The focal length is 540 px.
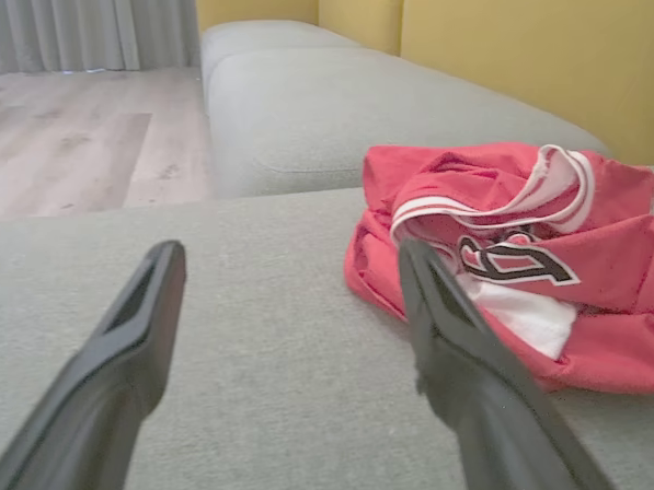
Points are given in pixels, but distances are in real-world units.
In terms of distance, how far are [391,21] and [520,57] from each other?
75.8 centimetres

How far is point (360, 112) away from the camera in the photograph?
819mm

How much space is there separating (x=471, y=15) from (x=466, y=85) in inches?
10.36

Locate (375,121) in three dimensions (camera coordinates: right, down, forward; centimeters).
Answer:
(7.0, -18.2, 78.5)

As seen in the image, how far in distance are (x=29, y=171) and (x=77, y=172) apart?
0.155m

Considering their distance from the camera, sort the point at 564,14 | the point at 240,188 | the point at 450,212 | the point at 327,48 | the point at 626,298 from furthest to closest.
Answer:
the point at 327,48
the point at 564,14
the point at 240,188
the point at 450,212
the point at 626,298

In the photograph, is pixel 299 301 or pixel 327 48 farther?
pixel 327 48

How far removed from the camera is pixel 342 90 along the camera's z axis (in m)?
0.961

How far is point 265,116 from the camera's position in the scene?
2.806ft

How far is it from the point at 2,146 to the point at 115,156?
1.634ft

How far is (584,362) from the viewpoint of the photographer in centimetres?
24.5

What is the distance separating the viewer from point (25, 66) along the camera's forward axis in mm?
3224

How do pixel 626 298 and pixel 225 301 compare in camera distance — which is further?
pixel 225 301

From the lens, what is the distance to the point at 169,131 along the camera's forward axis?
2048mm

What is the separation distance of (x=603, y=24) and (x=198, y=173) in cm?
113.6

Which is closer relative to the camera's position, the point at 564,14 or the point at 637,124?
the point at 637,124

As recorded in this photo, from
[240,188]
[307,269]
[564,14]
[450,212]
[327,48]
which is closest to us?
[450,212]

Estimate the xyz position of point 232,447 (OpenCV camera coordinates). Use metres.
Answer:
(-0.040, 0.085, 0.226)

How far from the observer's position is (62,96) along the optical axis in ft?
8.484

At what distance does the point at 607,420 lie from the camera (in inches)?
9.73

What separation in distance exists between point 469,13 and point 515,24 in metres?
0.204

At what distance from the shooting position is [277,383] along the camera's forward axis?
0.856 feet

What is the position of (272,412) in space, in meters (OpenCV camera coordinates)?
(-0.025, 0.076, 0.245)
